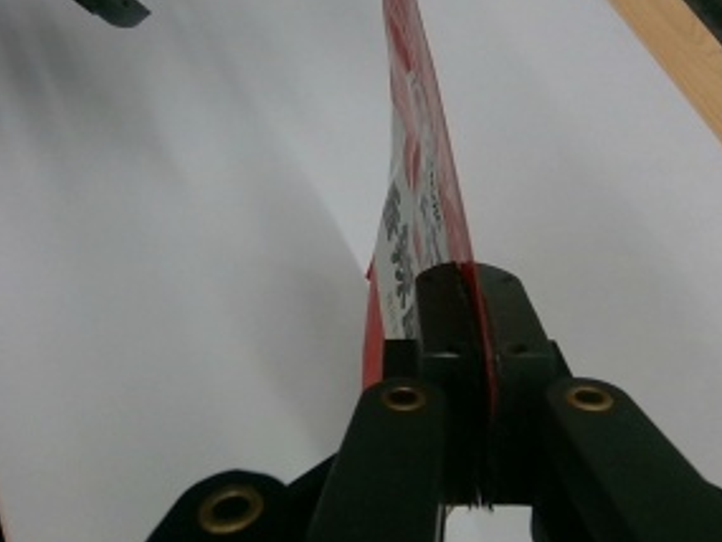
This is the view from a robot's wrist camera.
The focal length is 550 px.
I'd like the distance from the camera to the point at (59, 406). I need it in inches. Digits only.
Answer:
12.1
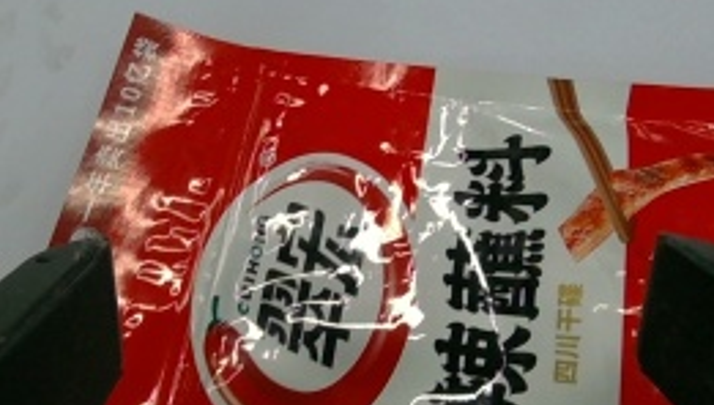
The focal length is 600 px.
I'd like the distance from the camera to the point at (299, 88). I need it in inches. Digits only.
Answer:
7.7
